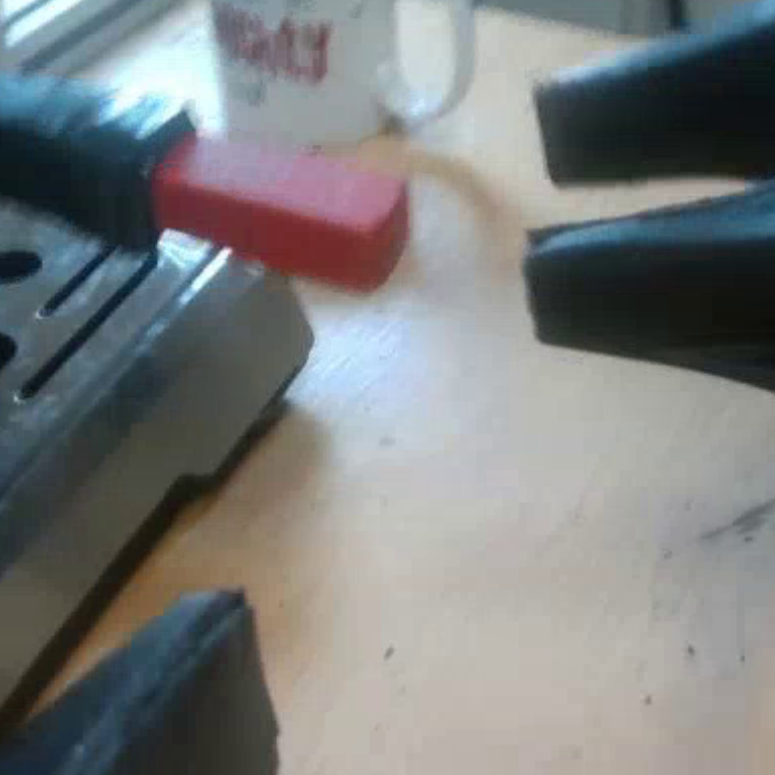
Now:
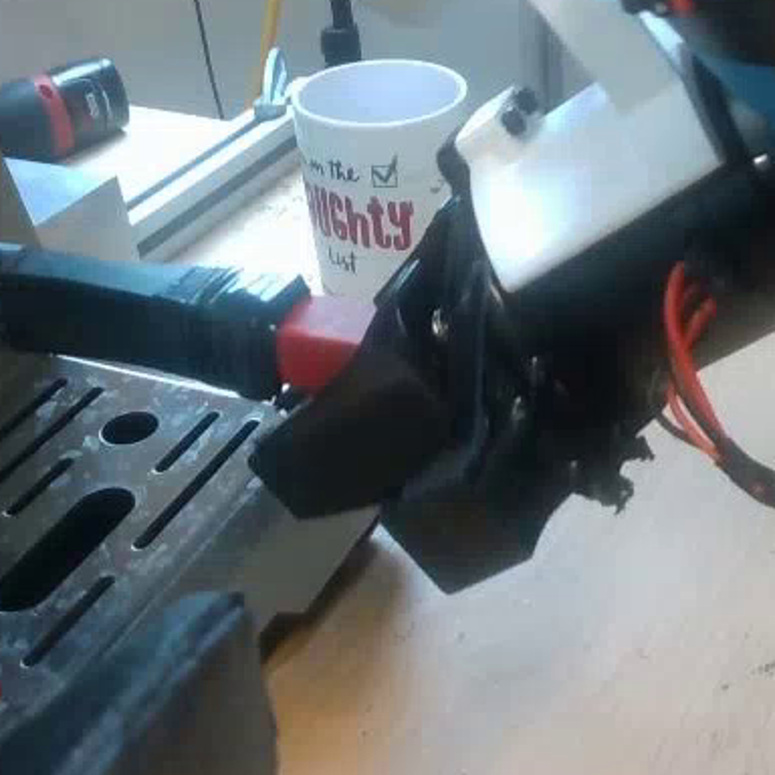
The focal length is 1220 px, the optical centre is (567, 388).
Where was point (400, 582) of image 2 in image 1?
[316, 442]
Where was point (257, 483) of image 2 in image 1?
[155, 332]
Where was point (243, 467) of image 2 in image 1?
[138, 313]
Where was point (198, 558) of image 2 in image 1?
[92, 412]
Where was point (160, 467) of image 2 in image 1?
[45, 310]
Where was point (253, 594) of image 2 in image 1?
[155, 452]
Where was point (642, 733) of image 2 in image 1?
[580, 603]
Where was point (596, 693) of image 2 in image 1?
[530, 560]
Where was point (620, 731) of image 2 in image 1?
[556, 600]
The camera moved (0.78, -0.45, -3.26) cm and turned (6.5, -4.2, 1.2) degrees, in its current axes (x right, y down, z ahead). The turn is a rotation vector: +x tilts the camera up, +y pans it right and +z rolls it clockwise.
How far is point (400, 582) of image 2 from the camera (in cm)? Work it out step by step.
Same point in image 1: (316, 442)
Lens distortion: small
Corrected for the turn = (316, 442) rotated by (-6.5, 4.2, -1.2) degrees = (408, 585)
Parallax in x = 408 - 400 = 8 px, too small to triangulate
Depth ~ 43.6 cm
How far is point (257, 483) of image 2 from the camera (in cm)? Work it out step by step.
Same point in image 1: (155, 332)
Lens distortion: small
Corrected for the turn = (155, 332) rotated by (-6.5, 4.2, -1.2) degrees = (252, 478)
Parallax in x = 252 - 257 = -5 px, too small to triangulate
Depth ~ 39.6 cm
